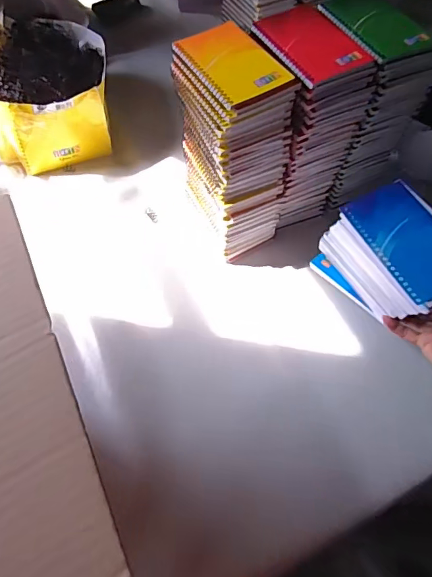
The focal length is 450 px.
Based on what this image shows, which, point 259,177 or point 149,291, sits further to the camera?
point 149,291

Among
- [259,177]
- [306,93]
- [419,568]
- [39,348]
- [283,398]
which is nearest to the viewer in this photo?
[39,348]

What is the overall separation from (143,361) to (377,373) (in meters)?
0.292

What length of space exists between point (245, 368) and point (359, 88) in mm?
367

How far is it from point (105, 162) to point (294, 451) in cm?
52.0

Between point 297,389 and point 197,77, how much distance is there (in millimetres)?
402

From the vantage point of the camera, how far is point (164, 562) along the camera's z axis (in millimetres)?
511

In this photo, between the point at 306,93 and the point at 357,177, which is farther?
the point at 357,177

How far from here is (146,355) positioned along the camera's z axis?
585 mm

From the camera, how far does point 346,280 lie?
1.954 feet

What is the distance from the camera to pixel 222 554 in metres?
0.517

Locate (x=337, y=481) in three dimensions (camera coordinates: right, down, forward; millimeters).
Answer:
(136, 211, 568)

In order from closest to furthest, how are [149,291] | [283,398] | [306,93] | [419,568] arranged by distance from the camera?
[306,93] < [283,398] < [149,291] < [419,568]

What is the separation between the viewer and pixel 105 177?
0.719 metres

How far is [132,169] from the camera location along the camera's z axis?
2.423 ft

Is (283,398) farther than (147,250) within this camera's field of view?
No

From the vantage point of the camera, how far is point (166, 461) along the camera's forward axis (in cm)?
55.1

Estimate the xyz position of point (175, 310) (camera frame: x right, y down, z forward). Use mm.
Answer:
(-57, 26, 631)

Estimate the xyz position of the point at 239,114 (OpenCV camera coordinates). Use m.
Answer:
(0.024, -0.182, 0.445)

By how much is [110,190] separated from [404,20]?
485 millimetres

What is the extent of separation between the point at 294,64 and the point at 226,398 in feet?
1.327

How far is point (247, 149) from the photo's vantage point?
498mm

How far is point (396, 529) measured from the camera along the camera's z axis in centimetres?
122.8
